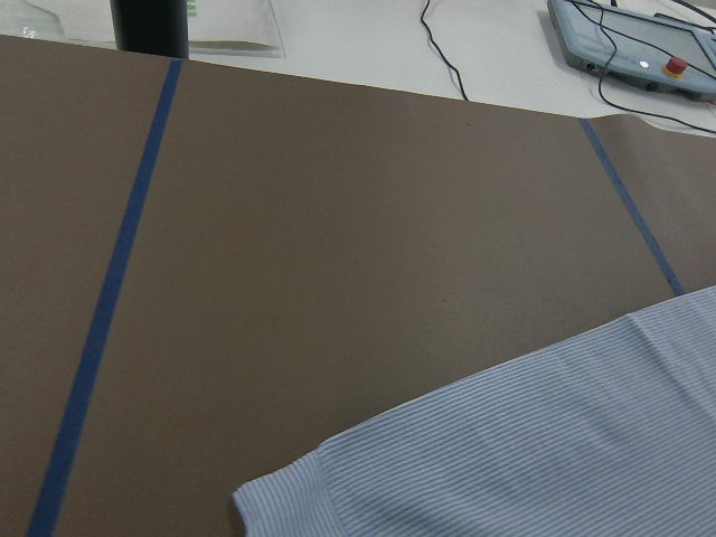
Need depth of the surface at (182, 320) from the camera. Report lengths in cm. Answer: It's about 27.6 cm away.
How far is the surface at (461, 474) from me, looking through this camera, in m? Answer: 0.255 m.
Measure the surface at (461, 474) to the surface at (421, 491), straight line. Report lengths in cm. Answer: Just about 2.4 cm.
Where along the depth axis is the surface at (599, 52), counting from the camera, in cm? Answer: The surface at (599, 52) sits about 81.2 cm away.
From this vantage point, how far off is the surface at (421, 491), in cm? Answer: About 24.5 cm from the camera.
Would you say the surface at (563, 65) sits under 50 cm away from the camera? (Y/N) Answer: N
